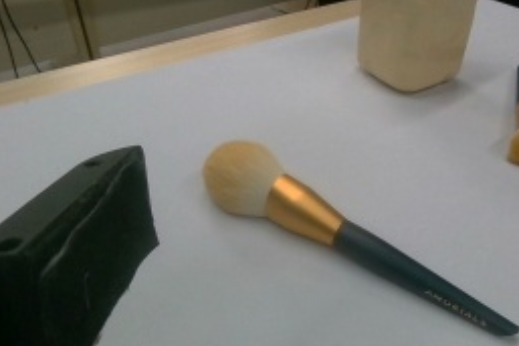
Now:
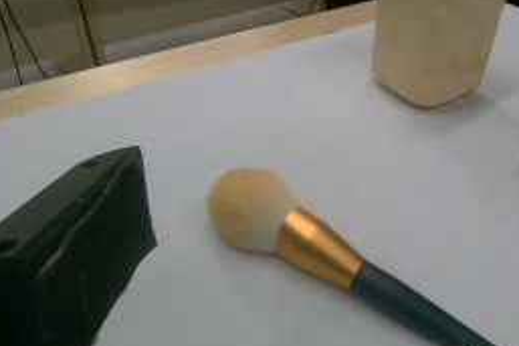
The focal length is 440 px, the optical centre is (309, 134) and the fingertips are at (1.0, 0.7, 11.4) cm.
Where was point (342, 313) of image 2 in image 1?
[327, 269]
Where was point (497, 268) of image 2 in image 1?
[469, 229]
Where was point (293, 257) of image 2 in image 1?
[281, 219]
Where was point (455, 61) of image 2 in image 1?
[434, 48]
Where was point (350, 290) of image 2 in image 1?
[332, 246]
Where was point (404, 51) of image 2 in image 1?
[387, 39]
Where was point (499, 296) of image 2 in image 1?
[470, 252]
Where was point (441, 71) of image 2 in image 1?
[421, 58]
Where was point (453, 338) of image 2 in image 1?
[423, 284]
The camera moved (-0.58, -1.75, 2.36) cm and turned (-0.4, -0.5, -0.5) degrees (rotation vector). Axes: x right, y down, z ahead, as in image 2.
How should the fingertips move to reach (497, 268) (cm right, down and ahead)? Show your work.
Same point in image 1: (469, 229)
Lens distortion: small
Without the rotation = (469, 229) rotated by (0.4, 0.5, 0.5) degrees = (472, 228)
Shift in y = 228 − 268 = -40 px
Pixels from centre = 228 − 134 = 94 px
Depth = (focal length × move down − pixels from centre × move ahead) ÷ shift = (440 × (-1.75) − 94 × 2.36) ÷ (-40) = (-770 − 221.84) ÷ (-40) = -991.84 ÷ (-40) = 24.8 cm
Right of the camera = (x − centre x) × depth ÷ focal length = (497 − 309) × 24.8 ÷ 440 = 10.6 cm
Down from the camera = (y − centre y) × depth ÷ focal length = (268 − 134) × 24.8 ÷ 440 = 7.6 cm
From the fingertips = (right, down, depth) − fingertips = (10.6, 7.6, 24.8) − (1.0, 0.7, 11.4) = (9.6, 6.9, 13.4) cm
Is that point where the fingertips would close? no
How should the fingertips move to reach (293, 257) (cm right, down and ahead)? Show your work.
Same point in image 1: (281, 219)
Lens distortion: small
Without the rotation = (281, 219) rotated by (0.4, 0.5, 0.5) degrees = (284, 216)
Shift in y = 216 − 257 = -41 px
Pixels from centre = 216 − 134 = 82 px
Depth = (focal length × move down − pixels from centre × move ahead) ÷ shift = (440 × (-1.75) − 82 × 2.36) ÷ (-41) = (-770 − 193.52) ÷ (-41) = -963.52 ÷ (-41) = 23.5 cm
Right of the camera = (x − centre x) × depth ÷ focal length = (293 − 309) × 23.5 ÷ 440 = -0.9 cm
Down from the camera = (y − centre y) × depth ÷ focal length = (257 − 134) × 23.5 ÷ 440 = 6.6 cm
From the fingertips = (right, down, depth) − fingertips = (-0.9, 6.6, 23.5) − (1.0, 0.7, 11.4) = (-1.9, 5.9, 12.1) cm
Is that point where the fingertips would close? no
